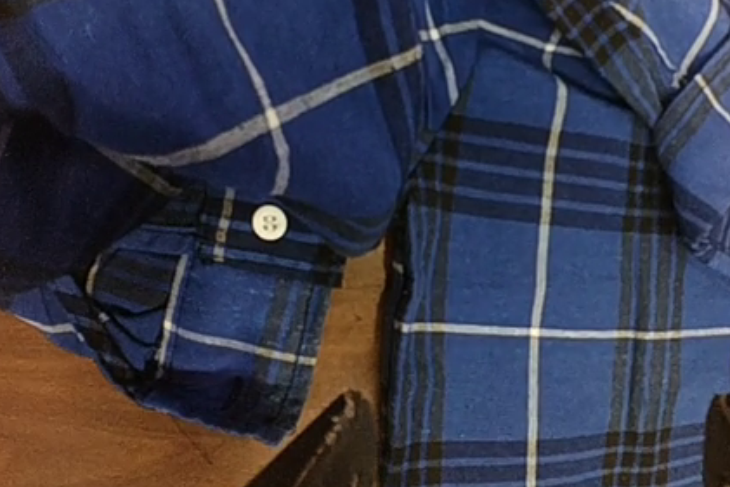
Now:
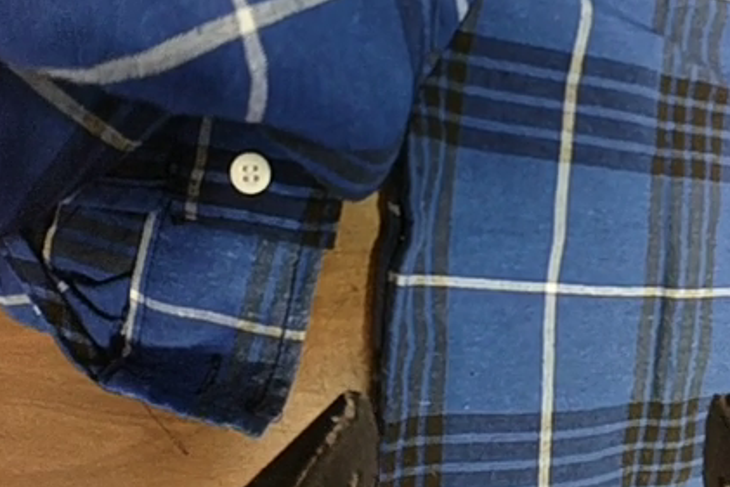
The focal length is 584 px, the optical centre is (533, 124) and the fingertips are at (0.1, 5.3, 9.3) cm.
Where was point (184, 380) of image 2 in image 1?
[210, 398]
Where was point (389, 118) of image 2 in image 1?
[381, 192]
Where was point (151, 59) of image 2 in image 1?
[209, 148]
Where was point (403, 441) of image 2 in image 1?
[407, 463]
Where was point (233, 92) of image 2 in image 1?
[265, 171]
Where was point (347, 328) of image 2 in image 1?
[353, 353]
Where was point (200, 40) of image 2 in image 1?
[242, 134]
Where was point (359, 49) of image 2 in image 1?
[352, 138]
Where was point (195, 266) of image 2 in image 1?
[221, 300]
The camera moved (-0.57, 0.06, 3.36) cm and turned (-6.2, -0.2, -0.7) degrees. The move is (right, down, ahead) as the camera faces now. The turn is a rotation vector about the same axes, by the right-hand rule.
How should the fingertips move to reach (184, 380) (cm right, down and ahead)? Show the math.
In image 1: (210, 398)
Lens distortion: too large to triangulate
Depth by eye ~ 14.6 cm
Right of the camera ~ -10.7 cm
Down from the camera ~ 7.9 cm
From the fingertips = (right, down, depth) - fingertips = (-10.7, 7.9, 14.6) - (0.1, 5.3, 9.3) = (-10.8, 2.6, 5.3) cm
Between the fingers? no
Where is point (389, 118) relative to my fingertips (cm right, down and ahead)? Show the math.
In image 1: (381, 192)
Lens distortion: small
Without the rotation = (381, 192) rotated by (6.2, 0.2, 0.7) degrees = (384, 127)
Parallax in y = 127 - 118 = 9 px, too small to triangulate
Depth by eye ~ 12.4 cm
Right of the camera = (x - centre x) * depth / focal length = (389 - 533) * 12.4 / 584 = -3.1 cm
Down from the camera = (y - centre y) * depth / focal length = (118 - 124) * 12.4 / 584 = -0.1 cm
From the fingertips = (right, down, depth) - fingertips = (-3.1, -0.1, 12.4) - (0.1, 5.3, 9.3) = (-3.2, -5.4, 3.1) cm
Between the fingers? no
